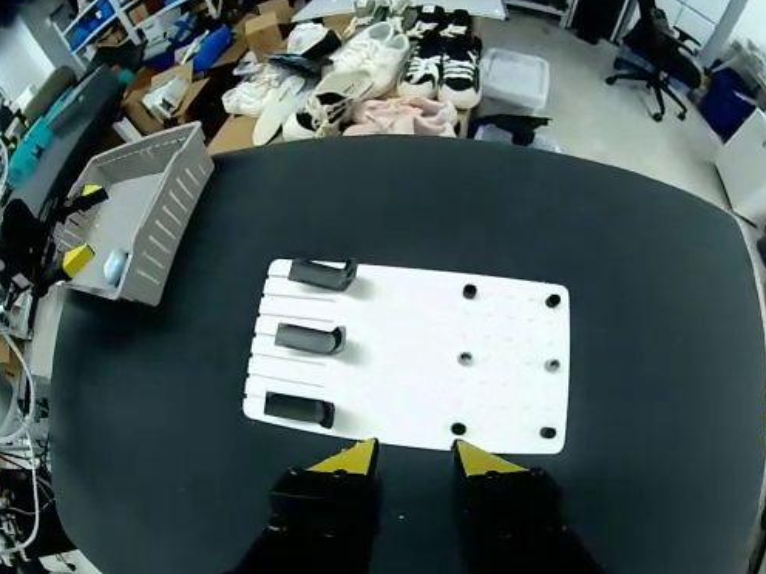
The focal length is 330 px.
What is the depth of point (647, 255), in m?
0.314
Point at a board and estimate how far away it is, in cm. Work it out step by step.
Location: (411, 349)
Edges: (401, 444), (419, 271)
Size in pixels = √((419 − 401)² + (444 − 271)²) = 174 px
Physical size ≈ 15.8 cm
Distance from the camera = focal length × physical size ÷ size in pixels = 330 × 15.8 ÷ 174 = 30.0 cm
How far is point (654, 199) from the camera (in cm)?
33.6
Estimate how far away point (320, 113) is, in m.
0.600
